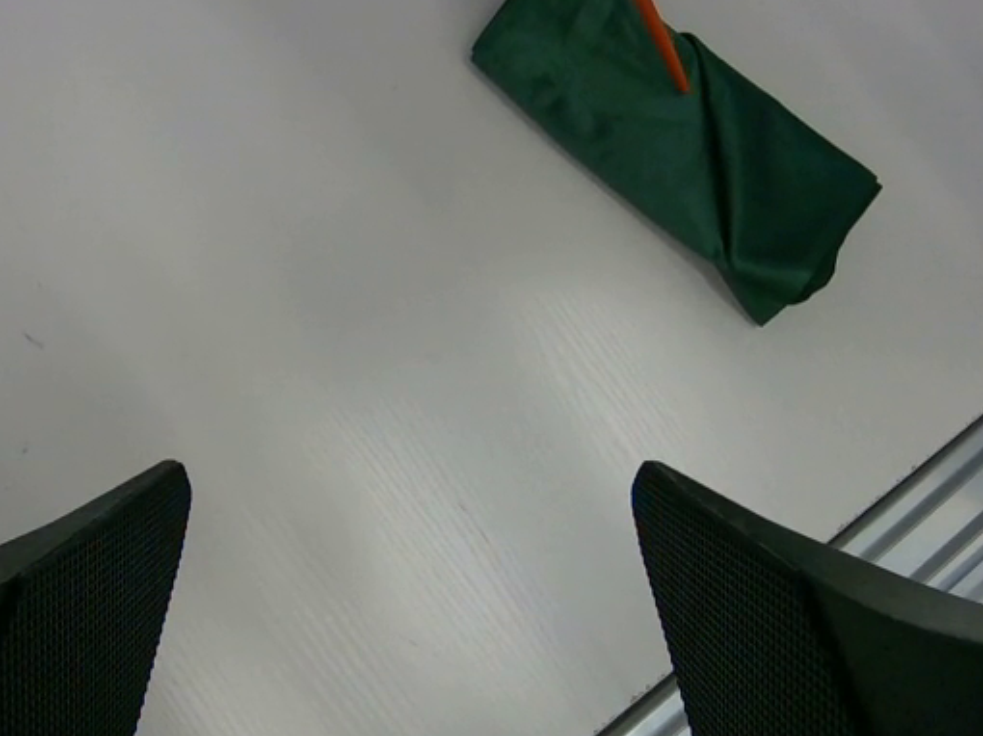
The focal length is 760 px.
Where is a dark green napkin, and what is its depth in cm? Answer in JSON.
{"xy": [717, 162], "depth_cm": 44.2}
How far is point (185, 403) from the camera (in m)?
0.389
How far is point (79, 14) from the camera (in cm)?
40.3
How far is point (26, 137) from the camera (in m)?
0.391
